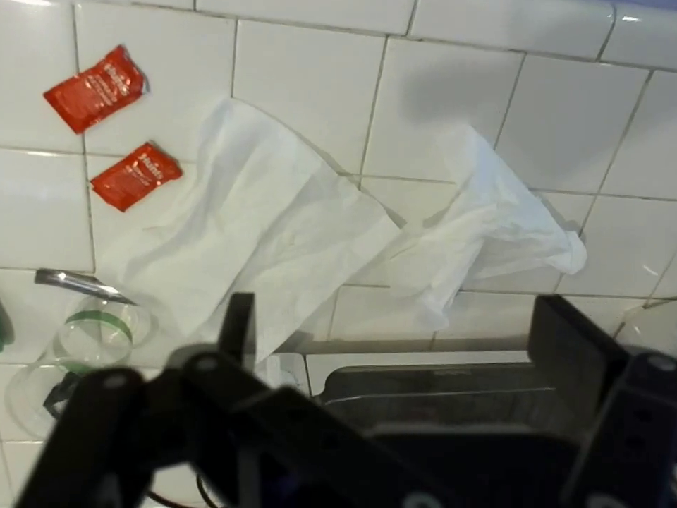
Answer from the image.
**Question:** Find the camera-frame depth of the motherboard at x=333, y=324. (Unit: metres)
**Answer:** not found

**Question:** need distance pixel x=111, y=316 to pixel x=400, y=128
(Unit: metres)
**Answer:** 0.292 metres

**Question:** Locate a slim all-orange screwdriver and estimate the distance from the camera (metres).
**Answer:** no slim all-orange screwdriver in this image

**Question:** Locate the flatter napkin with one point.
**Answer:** x=269, y=232

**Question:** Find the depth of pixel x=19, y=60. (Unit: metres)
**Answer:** 0.351 metres

